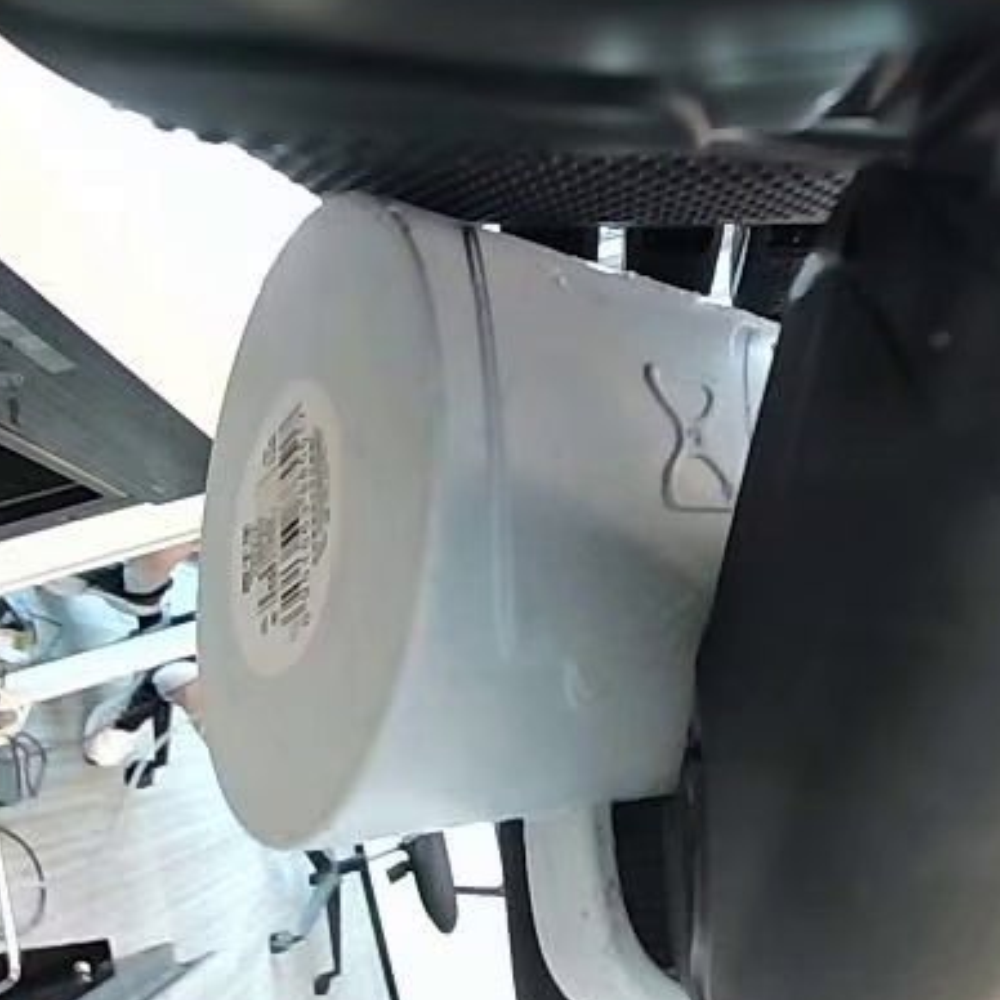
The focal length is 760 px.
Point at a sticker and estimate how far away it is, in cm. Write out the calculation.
Position in the image: (287, 539)
Edges: (273, 672), (302, 383)
Size in the image = √((302 - 273)² + (672 - 383)²) = 290 px
Actual size ≈ 2.9 cm
Distance from the camera = focal length · actual size / size in the image = 760 · 2.9 / 290 = 7.6 cm
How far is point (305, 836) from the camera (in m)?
0.068
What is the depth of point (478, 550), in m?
0.063
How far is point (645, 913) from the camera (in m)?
0.075
